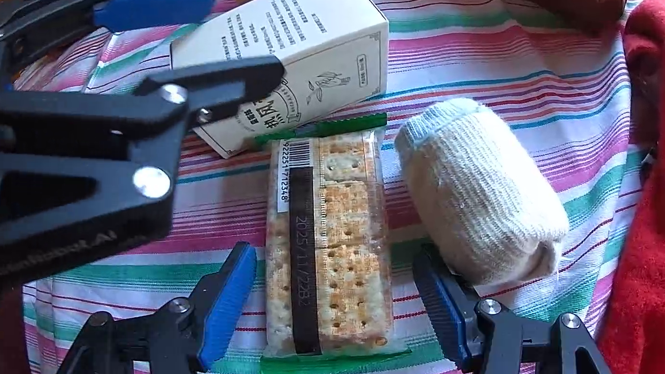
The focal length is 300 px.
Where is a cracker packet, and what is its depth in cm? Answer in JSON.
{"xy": [328, 257], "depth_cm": 10.9}
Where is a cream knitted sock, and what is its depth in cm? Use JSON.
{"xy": [496, 220], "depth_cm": 8.3}
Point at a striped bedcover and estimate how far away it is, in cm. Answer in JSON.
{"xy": [464, 35], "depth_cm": 16.1}
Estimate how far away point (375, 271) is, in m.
0.105
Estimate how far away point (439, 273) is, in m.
0.093
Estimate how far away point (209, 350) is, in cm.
6.1
